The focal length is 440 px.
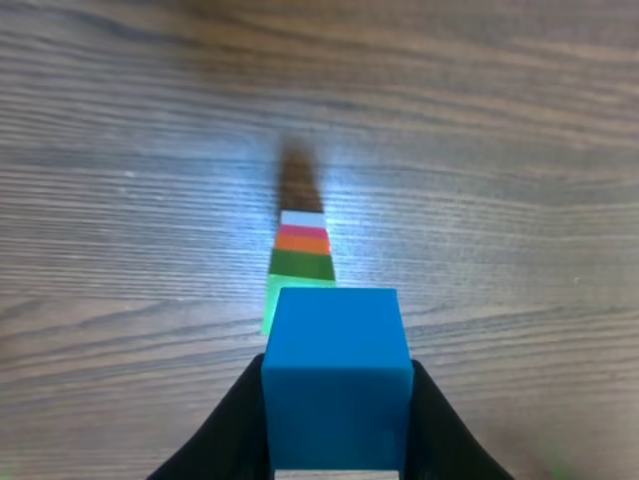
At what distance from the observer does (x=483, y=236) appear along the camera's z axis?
0.904ft

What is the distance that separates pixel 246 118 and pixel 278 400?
0.193m

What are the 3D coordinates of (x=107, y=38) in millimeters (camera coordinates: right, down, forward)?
(-107, -101, 223)

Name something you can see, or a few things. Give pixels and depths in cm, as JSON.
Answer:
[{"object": "blue cube", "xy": [338, 367], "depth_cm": 7.5}, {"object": "orange cube", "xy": [302, 243], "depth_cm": 19.9}]

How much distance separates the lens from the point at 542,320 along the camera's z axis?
0.988 feet

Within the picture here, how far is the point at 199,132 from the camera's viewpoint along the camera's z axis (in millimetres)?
242

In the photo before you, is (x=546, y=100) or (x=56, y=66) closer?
(x=56, y=66)

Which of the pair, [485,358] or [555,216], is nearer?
[555,216]

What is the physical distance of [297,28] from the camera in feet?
0.747

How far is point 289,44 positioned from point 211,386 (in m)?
0.222

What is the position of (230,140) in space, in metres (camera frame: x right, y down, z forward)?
(-0.049, -0.055, 0.245)

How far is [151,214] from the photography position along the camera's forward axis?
0.255m

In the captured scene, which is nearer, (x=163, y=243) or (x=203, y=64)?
(x=203, y=64)

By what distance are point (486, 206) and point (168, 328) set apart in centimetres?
21.6

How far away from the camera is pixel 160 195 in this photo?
0.252m

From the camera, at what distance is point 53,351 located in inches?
11.07

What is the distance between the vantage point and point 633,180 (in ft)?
0.889

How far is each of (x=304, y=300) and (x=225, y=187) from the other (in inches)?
6.95
